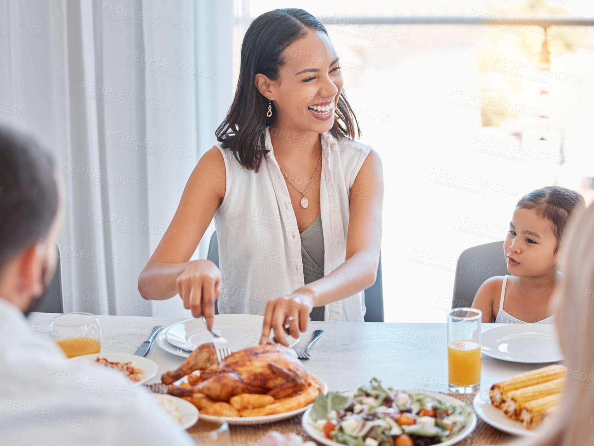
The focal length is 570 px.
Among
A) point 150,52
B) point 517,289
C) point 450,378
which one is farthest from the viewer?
point 150,52

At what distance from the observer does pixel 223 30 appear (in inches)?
108

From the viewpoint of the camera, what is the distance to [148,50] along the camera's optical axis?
2.74 m

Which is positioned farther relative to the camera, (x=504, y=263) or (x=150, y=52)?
(x=150, y=52)

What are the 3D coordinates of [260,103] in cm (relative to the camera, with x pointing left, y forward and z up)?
(13, 203, 42)

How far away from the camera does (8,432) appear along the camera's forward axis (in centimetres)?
58

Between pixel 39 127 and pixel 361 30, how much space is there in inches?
66.2

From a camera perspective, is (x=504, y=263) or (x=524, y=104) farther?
(x=524, y=104)

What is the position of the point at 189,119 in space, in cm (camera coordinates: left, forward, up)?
(53, 280, 51)

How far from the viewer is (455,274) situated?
6.41 ft

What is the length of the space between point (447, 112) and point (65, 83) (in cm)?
192

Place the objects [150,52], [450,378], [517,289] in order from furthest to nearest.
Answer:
1. [150,52]
2. [517,289]
3. [450,378]

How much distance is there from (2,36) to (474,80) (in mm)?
2352

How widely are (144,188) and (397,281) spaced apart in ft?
4.66

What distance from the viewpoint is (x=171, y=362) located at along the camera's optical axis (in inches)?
50.1

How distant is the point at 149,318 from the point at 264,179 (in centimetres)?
68

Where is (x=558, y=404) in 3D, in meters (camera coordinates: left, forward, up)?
(-0.30, 0.66, -0.21)

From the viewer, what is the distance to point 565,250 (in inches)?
26.4

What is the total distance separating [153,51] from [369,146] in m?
1.25

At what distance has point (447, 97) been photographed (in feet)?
9.68

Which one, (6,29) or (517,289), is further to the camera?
(6,29)

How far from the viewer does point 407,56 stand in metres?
2.94

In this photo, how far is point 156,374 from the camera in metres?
1.19
